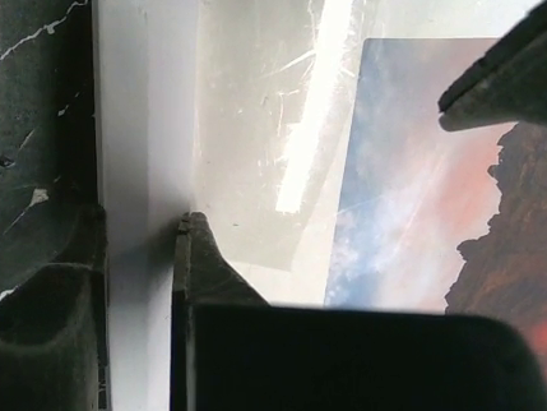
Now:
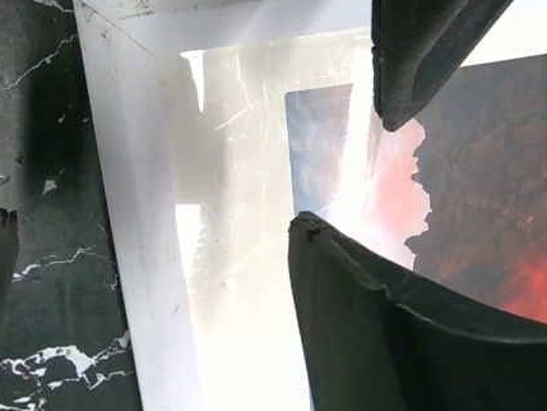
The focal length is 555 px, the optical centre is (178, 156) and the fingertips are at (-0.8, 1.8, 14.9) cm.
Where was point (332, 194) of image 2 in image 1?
[389, 180]
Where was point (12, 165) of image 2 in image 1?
out of view
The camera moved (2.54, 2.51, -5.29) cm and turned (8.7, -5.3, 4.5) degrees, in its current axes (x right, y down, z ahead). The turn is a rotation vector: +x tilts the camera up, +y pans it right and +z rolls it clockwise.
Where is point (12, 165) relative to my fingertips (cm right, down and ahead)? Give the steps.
In image 1: out of view, so can't triangulate
Depth by eye ≈ 20.1 cm
Right of the camera = (x - centre x) · depth / focal length = (12 - 178) · 20.1 / 555 = -6.0 cm
Down from the camera = (y - centre y) · depth / focal length = (165 - 156) · 20.1 / 555 = 0.3 cm
From the fingertips = (right, down, depth) - fingertips = (-6.0, 0.3, 20.1) - (-0.8, 1.8, 14.9) = (-5.2, -1.5, 5.2) cm
Is that point where the fingertips would close? no
